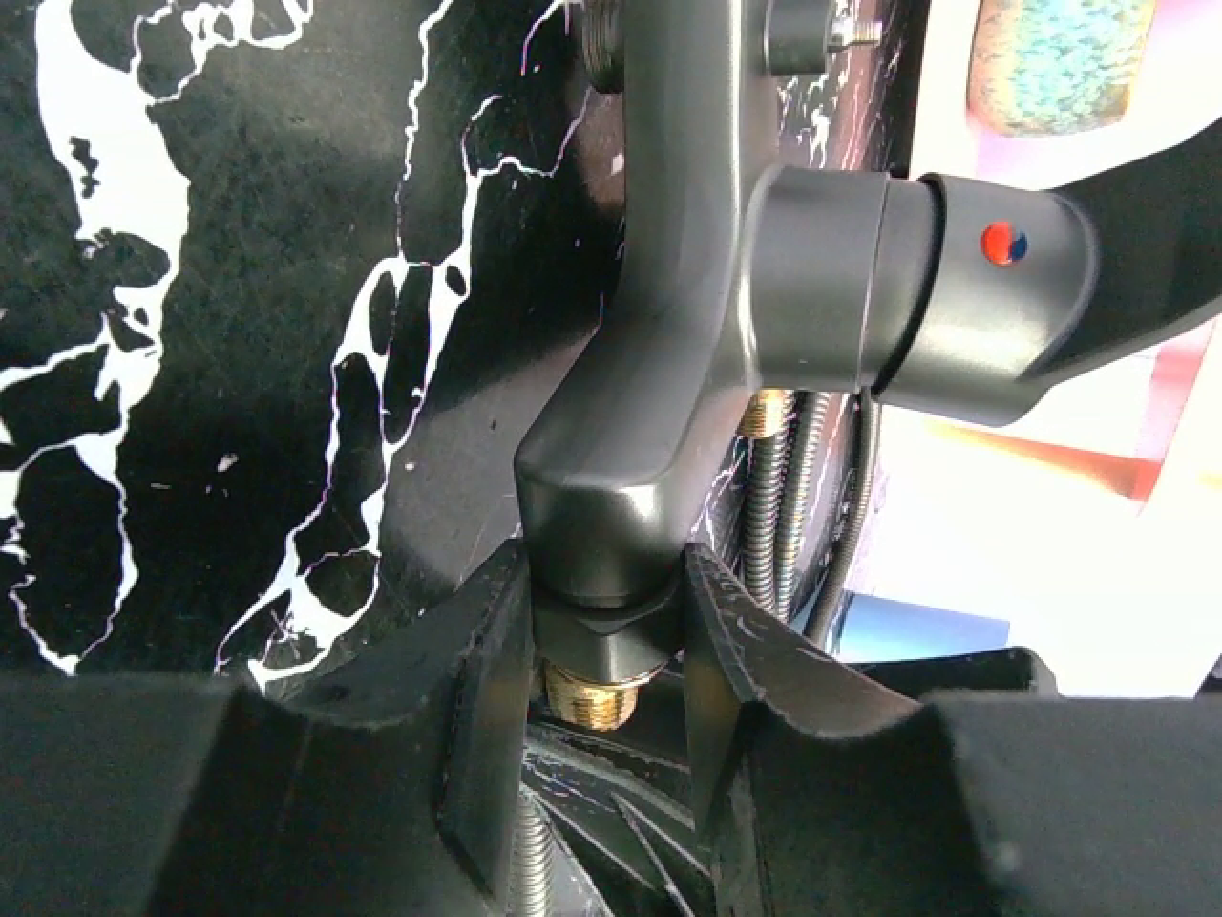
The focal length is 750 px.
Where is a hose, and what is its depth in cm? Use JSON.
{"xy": [821, 621], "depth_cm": 49.7}
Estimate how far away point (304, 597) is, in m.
0.13
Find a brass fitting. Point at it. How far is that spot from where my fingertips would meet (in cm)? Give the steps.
Where the fingertips would meet: at (604, 562), depth ~ 14.9 cm
Brass fitting: at (600, 707), depth ~ 15.0 cm
Ahead = object depth - fingertip depth = 15.0 - 14.9 = 0.1 cm
Right of the fingertips ~ -0.1 cm
Down from the fingertips ~ 3.0 cm
Straight-line distance = sqrt(ahead**2 + right**2 + down**2) = sqrt(0.1**2 + (-0.1)**2 + 3.0**2) = 3.0 cm
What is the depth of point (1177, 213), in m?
0.14
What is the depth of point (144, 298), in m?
0.10
